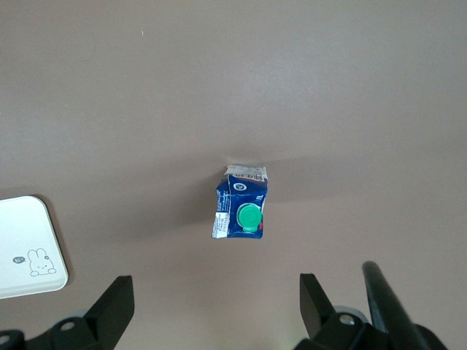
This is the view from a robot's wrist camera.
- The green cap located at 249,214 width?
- 31 millimeters
